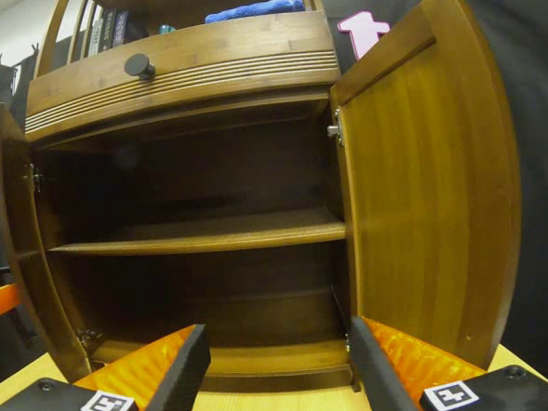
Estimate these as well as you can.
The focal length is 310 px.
<question>For this image, determine the depth of the surface at (442,292). Answer in a sentence.</question>
<answer>Its depth is about 0.199 meters.</answer>
<question>Is the blue cloth at (254,8) more in the foreground than the round knob at (138,67)? Yes or no?</question>
<answer>No</answer>
<question>Checking: how far is the wooden shoe cabinet at (193,67) from my camera right now? Tell me briefly.</question>
<answer>Looks like 0.425 meters.</answer>
<question>Can you tell how far the surface at (216,305) is from the camera? Tell me briefly.</question>
<answer>Estimated at 0.873 meters.</answer>
<question>Report the depth value at the surface at (80,264). Tell me briefly.</question>
<answer>Roughly 0.601 meters from the viewpoint.</answer>
<question>Nearer to camera: the surface at (297,357), or the surface at (100,390)? Answer in a sentence.</question>
<answer>That's the surface at (100,390).</answer>
